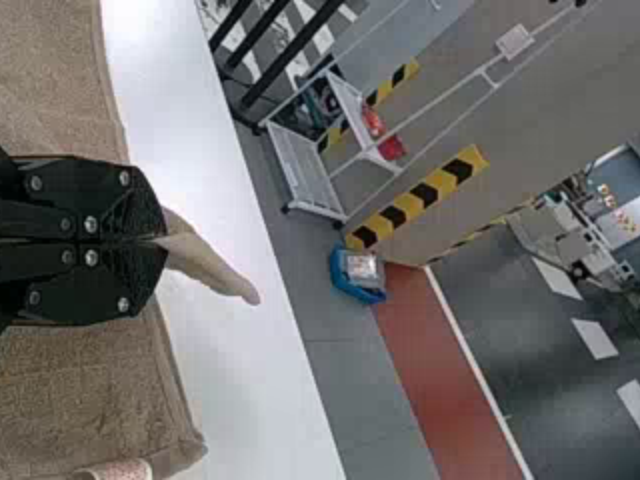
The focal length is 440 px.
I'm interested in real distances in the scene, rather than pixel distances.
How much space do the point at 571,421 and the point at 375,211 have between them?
2.598 metres

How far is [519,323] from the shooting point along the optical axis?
12.646ft

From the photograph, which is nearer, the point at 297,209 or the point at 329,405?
the point at 329,405

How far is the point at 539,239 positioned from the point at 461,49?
483.8 cm

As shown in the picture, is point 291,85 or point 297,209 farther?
point 291,85

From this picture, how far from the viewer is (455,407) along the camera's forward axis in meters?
2.217

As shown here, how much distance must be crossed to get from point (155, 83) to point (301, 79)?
245.6 cm

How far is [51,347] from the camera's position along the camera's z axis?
0.226 metres

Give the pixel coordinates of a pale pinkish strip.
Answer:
(121, 471)

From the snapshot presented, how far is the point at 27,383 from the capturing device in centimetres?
21.1

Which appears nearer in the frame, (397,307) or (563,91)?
(563,91)

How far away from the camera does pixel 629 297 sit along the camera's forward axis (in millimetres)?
10818

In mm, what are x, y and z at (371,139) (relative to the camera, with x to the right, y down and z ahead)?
(229, -459, 1977)

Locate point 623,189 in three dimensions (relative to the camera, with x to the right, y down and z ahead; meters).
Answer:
(6.867, -1.158, 9.898)

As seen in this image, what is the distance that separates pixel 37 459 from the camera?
0.671ft

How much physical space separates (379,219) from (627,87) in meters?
1.170

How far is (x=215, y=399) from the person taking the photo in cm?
29.4

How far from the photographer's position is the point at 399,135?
2170 mm
